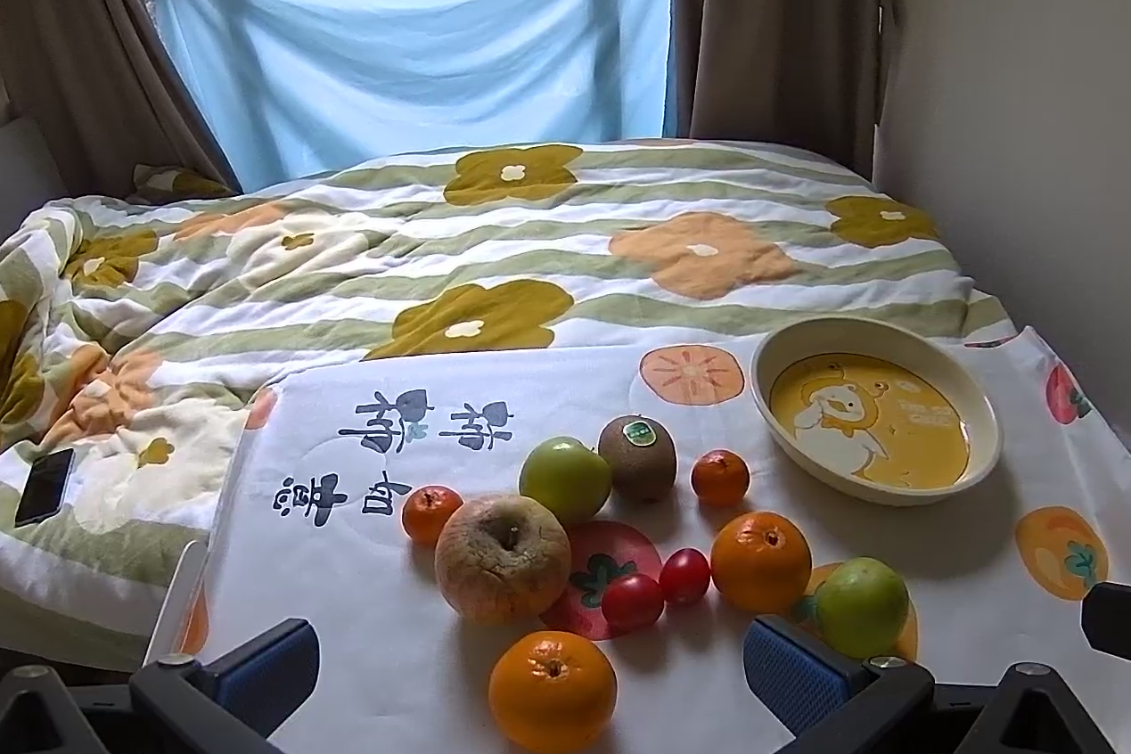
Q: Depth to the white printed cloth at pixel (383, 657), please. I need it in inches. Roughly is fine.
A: 14 in
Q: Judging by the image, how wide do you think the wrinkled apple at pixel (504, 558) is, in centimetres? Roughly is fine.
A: 7 cm
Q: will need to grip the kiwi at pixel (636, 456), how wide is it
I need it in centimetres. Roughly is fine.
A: 4 cm
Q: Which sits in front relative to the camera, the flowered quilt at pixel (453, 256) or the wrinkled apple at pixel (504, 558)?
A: the wrinkled apple
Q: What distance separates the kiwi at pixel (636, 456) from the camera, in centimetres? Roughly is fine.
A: 40 cm
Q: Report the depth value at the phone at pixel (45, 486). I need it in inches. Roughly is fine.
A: 29 in
